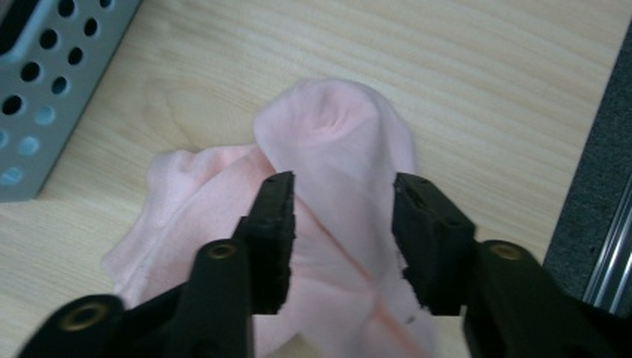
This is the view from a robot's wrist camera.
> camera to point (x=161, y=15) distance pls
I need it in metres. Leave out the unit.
0.171
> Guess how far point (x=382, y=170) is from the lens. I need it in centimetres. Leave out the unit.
16.0
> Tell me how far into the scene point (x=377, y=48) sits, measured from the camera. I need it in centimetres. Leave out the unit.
17.4
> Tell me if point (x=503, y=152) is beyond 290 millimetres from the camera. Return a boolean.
false
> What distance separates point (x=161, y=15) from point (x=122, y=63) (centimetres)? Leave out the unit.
3.3
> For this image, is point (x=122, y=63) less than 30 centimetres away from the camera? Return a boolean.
true
